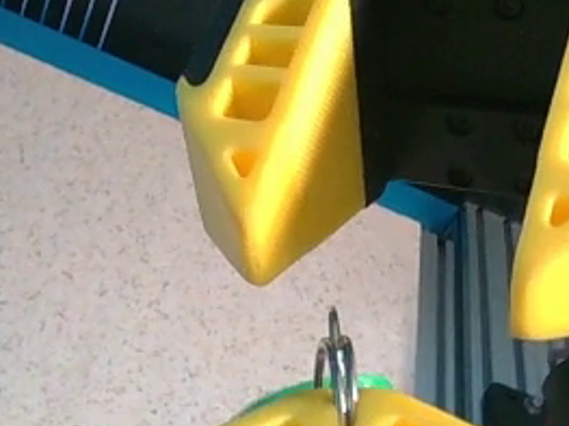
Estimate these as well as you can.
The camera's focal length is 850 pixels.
Q1. What's the depth of the spot at pixel (265, 390) in this frame (centimetres)?
A1. 55.3

Q2. Is it the case that the spot at pixel (111, 165) lies farther from the camera than the spot at pixel (403, 61)?
A2. yep

Q3. Is the spot at pixel (213, 370) more in the foreground than the spot at pixel (461, 83)?
A3. nope

Q4. which one is more distant the spot at pixel (284, 18) or the spot at pixel (48, 40)
A4. spot at pixel (48, 40)

Q5. What distance separates the spot at pixel (461, 83) from the spot at pixel (284, 18) (centimetres)?
A5. 4.9

